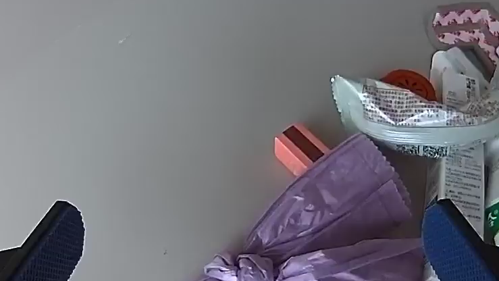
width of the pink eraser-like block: 24 millimeters
